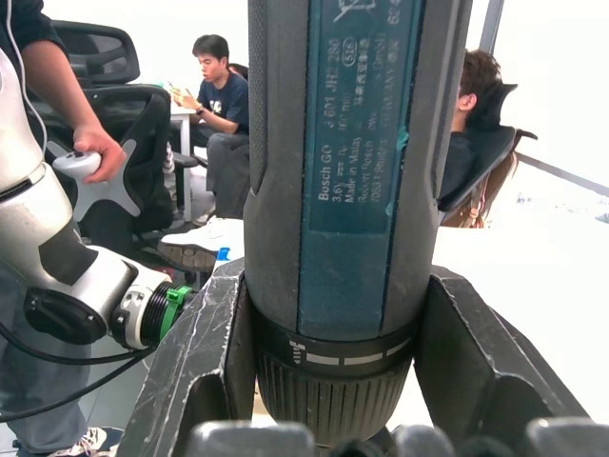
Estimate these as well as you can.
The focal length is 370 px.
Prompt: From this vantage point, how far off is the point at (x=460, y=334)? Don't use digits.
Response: Six centimetres.

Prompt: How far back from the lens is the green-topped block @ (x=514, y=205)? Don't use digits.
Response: Not in view.

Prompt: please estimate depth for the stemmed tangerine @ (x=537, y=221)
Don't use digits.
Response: Stemmed tangerine not found.

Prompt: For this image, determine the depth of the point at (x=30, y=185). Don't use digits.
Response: Twenty-seven centimetres.

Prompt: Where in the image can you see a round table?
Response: Round table not visible.

